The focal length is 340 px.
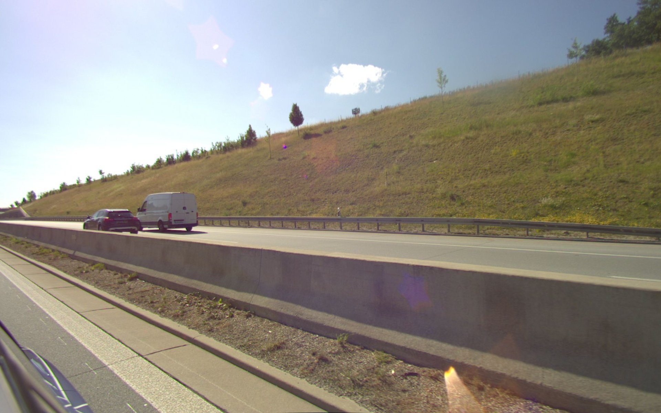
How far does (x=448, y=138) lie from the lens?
104ft

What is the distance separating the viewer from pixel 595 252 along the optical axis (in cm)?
933

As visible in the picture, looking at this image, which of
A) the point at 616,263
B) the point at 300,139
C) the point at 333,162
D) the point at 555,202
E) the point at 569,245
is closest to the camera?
the point at 616,263

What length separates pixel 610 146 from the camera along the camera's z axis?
19456 millimetres

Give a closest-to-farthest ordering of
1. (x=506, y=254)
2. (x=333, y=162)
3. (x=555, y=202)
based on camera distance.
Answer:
(x=506, y=254) < (x=555, y=202) < (x=333, y=162)

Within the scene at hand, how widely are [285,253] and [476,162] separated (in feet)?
61.3

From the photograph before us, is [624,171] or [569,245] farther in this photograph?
[624,171]

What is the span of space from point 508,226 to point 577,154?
9467 millimetres

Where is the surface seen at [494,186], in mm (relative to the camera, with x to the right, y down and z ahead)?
(9912, -1107, 20150)

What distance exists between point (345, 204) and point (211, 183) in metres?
31.1

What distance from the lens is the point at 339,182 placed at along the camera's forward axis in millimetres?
30522

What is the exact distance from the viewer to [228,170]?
56.1 metres

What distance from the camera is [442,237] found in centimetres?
1492

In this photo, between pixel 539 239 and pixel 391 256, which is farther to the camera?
pixel 539 239

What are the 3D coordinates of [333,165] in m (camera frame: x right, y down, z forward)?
(0.83, -4.15, 37.08)

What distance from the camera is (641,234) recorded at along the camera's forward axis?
38.9 feet

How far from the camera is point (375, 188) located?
1040 inches

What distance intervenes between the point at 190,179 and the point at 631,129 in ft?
187

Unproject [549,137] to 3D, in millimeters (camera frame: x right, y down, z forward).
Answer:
(15481, -4553, 23692)

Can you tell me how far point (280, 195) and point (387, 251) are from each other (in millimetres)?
24231

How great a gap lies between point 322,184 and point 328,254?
21.9 m

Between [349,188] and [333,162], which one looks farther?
[333,162]

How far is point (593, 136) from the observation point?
21609 mm
